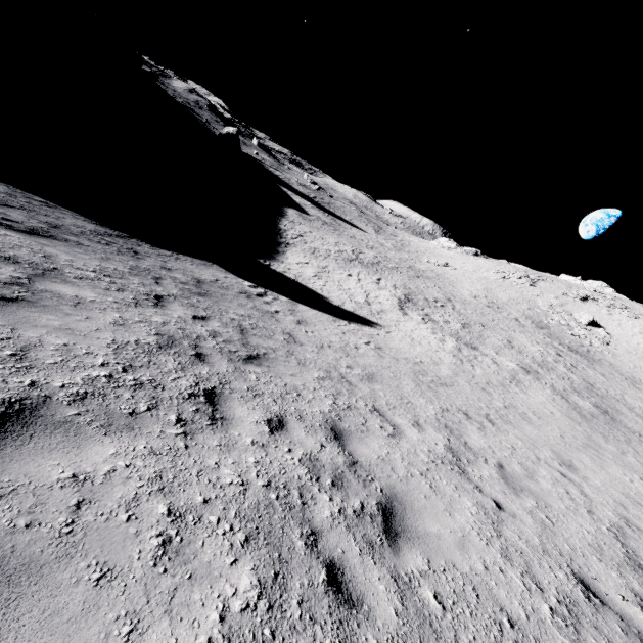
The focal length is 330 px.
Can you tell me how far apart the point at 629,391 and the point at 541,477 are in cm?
2475

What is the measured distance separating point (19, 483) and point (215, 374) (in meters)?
3.21

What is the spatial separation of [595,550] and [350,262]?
2852cm

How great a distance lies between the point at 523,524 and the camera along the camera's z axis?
208 inches

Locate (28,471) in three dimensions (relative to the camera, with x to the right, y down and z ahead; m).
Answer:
(-2.19, 1.12, 2.45)

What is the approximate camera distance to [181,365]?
206 inches

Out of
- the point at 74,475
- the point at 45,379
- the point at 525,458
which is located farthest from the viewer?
the point at 525,458

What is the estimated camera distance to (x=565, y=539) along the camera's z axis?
5.42 metres

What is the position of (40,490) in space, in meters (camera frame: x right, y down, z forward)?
(-2.02, 1.21, 2.36)

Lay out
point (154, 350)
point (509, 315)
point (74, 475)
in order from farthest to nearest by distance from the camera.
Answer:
point (509, 315)
point (154, 350)
point (74, 475)

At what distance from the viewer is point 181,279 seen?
10840mm

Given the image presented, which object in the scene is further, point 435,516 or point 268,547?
point 435,516

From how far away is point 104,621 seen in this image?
1.83 meters

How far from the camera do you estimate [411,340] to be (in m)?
17.9

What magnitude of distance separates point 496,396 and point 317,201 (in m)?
60.7

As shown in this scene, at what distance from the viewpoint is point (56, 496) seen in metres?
2.37

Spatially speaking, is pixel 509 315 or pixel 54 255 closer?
pixel 54 255

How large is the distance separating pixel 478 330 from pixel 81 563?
26972 millimetres

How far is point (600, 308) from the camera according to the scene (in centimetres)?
4646

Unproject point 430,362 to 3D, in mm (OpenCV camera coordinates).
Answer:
(5089, 1896, 15131)

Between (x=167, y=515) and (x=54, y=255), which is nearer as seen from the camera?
(x=167, y=515)

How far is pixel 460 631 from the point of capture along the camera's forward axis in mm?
2881

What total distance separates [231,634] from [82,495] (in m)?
1.46
